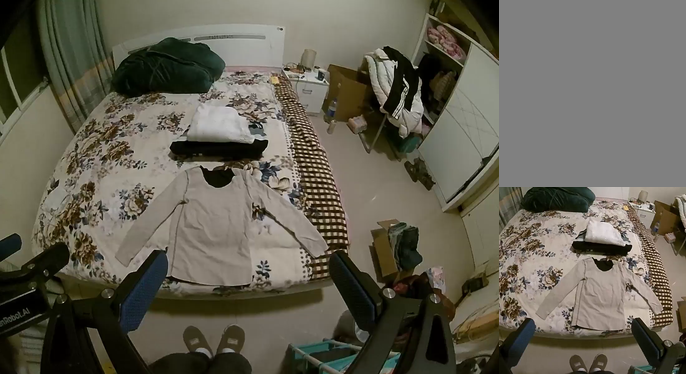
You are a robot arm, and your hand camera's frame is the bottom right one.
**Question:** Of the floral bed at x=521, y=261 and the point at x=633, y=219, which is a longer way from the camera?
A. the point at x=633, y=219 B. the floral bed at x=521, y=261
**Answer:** A

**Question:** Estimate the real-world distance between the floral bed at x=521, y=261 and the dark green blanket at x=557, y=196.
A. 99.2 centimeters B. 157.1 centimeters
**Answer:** A

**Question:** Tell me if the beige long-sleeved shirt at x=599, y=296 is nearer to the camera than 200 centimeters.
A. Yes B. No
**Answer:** A

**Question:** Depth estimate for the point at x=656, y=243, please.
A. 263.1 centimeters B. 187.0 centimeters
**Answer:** B

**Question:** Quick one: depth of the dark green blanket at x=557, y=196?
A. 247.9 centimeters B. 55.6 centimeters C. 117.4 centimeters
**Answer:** C

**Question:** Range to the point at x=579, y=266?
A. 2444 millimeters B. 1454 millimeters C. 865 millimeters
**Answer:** C

